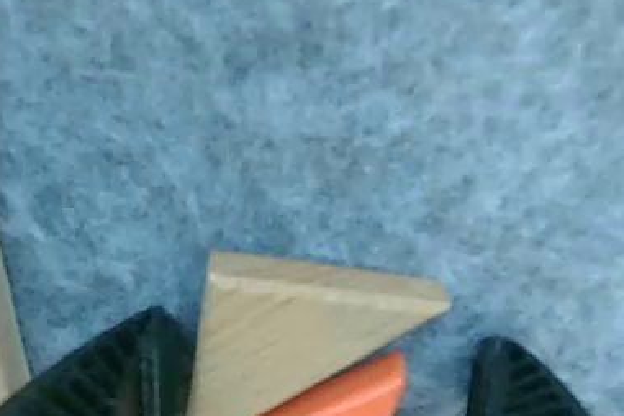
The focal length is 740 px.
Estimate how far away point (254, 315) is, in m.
0.103
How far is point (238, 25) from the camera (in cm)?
9.9
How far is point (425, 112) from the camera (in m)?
0.101
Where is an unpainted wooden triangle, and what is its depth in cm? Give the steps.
Location: (295, 328)
Edge pixels: (249, 254), (320, 381)
Apparent size = √((320 − 249)² + (381 − 254)²) = 145 px
True size ≈ 2.1 cm
Depth = focal length × true size ÷ apparent size = 740 × 2.1 ÷ 145 = 10.7 cm
